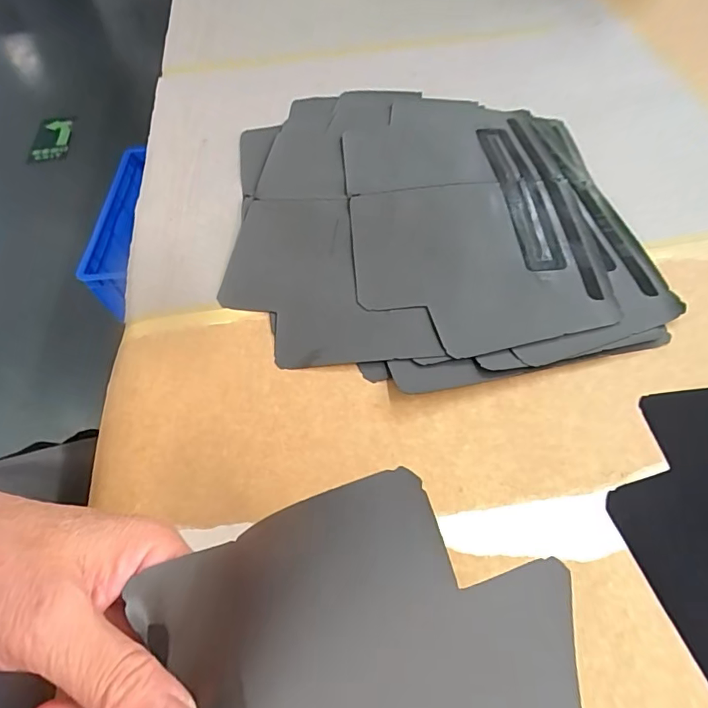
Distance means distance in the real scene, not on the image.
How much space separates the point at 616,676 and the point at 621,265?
0.820 feet

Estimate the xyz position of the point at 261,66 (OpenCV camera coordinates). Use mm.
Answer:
(-100, -312, 519)

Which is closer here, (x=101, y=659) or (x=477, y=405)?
(x=101, y=659)

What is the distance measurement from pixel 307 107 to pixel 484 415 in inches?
14.38

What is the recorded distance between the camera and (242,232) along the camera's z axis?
15.18 inches

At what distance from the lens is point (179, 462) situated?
0.280 metres

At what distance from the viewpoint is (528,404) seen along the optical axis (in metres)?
0.288

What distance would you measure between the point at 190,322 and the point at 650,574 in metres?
0.307

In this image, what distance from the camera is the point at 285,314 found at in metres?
0.335

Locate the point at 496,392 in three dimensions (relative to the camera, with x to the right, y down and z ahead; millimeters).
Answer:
(87, 24, 293)

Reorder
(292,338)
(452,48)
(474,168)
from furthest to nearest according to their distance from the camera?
1. (452,48)
2. (474,168)
3. (292,338)

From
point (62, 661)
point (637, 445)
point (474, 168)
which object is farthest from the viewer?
point (474, 168)

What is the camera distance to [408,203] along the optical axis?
37.1 centimetres

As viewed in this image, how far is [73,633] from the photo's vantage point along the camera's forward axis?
6.03 inches

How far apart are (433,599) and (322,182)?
1.082ft

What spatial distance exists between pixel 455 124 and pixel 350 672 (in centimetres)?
42.2

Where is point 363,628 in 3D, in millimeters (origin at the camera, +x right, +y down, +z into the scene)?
(3, 92, 160)

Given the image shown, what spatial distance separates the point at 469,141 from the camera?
41.0 centimetres

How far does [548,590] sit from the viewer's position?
0.571 feet

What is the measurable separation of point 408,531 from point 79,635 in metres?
0.111

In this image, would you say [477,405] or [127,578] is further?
[477,405]

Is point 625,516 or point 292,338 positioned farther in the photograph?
point 292,338

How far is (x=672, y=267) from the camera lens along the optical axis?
1.117 ft
